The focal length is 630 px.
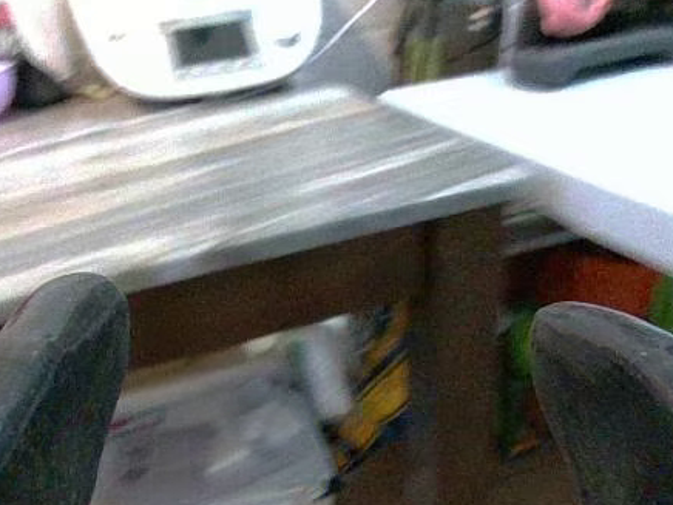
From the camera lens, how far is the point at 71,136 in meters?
0.619

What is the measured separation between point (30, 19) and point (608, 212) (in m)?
0.707

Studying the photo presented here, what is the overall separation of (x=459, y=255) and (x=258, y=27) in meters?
0.403

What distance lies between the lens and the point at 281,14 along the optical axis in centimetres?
69.9

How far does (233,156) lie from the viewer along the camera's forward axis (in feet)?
1.657

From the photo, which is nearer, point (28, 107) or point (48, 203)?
point (48, 203)

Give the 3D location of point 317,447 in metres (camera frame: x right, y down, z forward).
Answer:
(-0.025, 0.253, 0.807)

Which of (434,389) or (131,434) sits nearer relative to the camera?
(434,389)

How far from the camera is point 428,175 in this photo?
0.433m

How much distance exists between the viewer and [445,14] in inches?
32.97

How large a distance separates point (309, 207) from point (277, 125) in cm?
20.8

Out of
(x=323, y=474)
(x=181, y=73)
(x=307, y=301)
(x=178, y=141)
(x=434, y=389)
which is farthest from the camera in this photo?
(x=323, y=474)

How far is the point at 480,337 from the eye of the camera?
1.528 feet

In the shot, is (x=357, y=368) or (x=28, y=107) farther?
(x=357, y=368)

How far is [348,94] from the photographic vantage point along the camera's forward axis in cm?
66.7

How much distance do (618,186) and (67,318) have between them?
380mm

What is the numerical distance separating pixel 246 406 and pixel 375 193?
1.805 ft

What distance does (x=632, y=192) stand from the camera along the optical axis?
386mm

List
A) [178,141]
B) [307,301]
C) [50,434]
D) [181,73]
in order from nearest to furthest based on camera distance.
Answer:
[50,434]
[307,301]
[178,141]
[181,73]

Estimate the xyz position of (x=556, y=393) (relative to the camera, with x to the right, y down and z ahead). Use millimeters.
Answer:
(33, 21, 96)

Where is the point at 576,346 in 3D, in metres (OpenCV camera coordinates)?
(0.033, 0.013, 0.090)

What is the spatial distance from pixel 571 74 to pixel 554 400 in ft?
1.926

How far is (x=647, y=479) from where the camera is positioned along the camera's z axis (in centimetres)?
7.4
